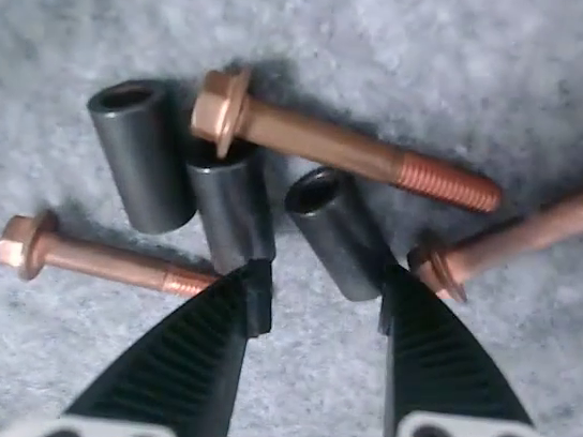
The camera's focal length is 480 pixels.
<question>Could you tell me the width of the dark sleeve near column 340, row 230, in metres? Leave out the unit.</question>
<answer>0.017</answer>
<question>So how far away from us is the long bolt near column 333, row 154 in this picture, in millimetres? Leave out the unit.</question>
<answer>111</answer>
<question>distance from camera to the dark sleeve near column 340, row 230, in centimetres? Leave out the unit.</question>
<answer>11.7</answer>
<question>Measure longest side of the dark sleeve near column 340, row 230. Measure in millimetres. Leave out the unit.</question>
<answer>36</answer>
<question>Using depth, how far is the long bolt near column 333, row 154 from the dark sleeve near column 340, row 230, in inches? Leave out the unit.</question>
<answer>0.7</answer>
